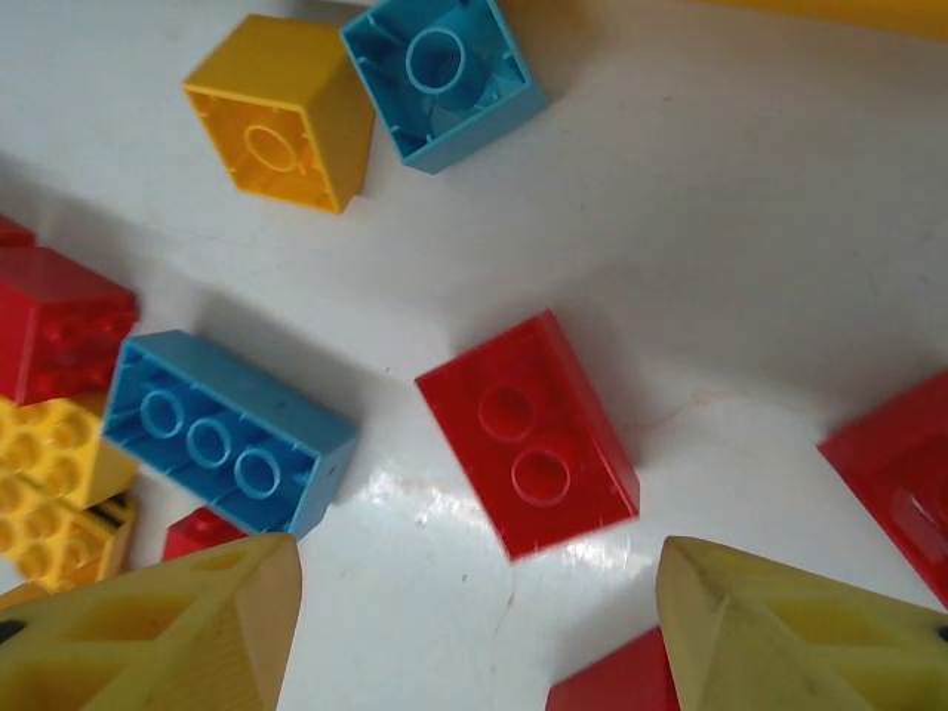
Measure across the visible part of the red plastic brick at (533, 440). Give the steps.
Actual size ≈ 4.7 cm
Opposite edges: (483, 345), (582, 533)
Apparent size = sqrt((582 - 483)^2 + (533 - 345)^2) = 212 px
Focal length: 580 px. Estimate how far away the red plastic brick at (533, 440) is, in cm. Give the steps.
Distance = focal length * actual size / apparent size = 580 * 4.7 / 212 = 12.9 cm
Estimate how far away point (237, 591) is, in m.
0.072
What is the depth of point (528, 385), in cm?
12.5
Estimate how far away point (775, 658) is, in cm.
6.0
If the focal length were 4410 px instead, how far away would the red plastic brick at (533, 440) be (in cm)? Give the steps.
Distance = focal length * actual size / apparent size = 4410 * 4.7 / 212 = 97.8 cm
